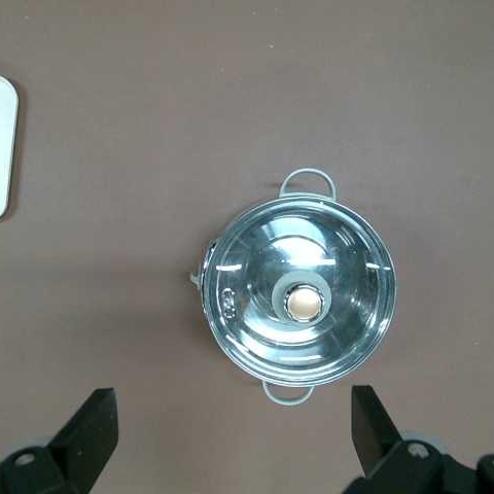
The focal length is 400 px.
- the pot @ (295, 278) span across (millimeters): 242
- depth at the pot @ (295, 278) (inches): 18.3
